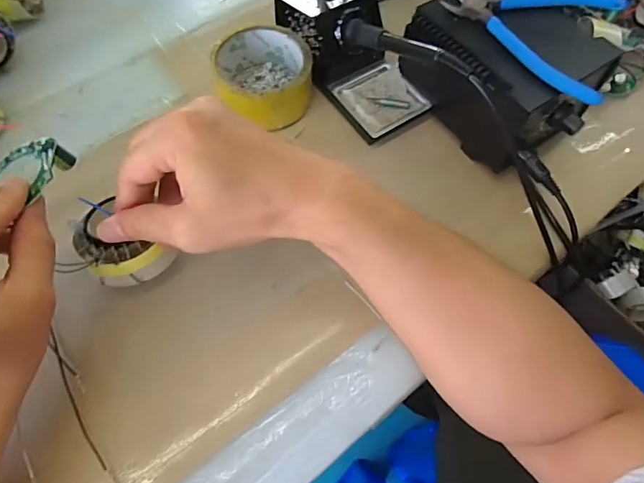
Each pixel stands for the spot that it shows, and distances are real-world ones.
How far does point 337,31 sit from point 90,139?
0.767ft

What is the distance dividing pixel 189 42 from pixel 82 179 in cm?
17.6

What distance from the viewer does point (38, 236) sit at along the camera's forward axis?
0.272 metres

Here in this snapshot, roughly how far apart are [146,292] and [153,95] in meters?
0.194

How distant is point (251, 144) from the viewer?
9.87 inches

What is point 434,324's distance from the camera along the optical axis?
27.6 centimetres

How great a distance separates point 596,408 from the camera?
27.7cm

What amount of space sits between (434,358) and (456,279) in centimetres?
5.7

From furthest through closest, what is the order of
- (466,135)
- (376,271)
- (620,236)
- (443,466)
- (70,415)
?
(620,236) → (443,466) → (466,135) → (70,415) → (376,271)

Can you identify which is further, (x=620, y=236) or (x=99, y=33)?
(x=620, y=236)

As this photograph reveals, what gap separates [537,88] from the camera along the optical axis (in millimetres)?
315

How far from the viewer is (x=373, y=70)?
0.415 meters

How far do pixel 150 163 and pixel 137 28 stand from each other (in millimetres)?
290

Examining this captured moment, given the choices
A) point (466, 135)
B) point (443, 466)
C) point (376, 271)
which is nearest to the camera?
point (376, 271)

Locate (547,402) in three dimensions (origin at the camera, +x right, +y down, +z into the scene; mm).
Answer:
(141, 99, 281)

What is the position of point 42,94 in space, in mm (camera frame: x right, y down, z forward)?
(-259, -140, 425)

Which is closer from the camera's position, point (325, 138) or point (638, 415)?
point (638, 415)

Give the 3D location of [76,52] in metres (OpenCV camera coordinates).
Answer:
(-0.245, -0.193, 0.451)

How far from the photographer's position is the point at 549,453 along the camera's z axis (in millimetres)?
289

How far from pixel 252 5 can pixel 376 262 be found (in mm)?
351

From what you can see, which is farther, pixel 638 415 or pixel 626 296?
pixel 626 296

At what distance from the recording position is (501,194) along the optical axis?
37.6 centimetres

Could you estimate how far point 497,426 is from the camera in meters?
0.298
